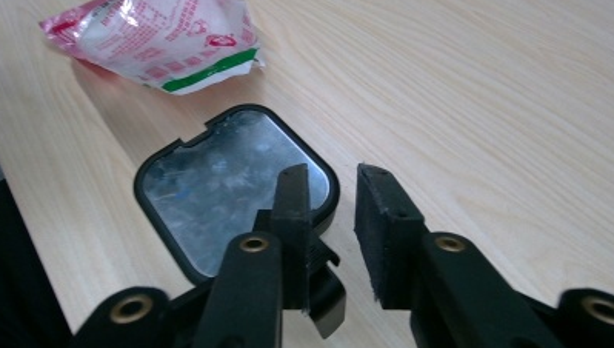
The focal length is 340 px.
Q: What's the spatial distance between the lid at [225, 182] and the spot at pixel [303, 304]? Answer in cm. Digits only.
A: 9
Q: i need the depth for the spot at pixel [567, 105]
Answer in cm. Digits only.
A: 28
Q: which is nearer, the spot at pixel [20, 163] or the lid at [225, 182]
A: lid at [225, 182]
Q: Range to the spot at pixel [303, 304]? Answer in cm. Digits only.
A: 8
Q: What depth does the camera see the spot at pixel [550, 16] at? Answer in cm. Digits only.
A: 34
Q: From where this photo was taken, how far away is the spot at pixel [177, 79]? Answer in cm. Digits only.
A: 22
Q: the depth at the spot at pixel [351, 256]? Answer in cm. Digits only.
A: 22
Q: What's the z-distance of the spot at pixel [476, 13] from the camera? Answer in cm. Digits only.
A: 34
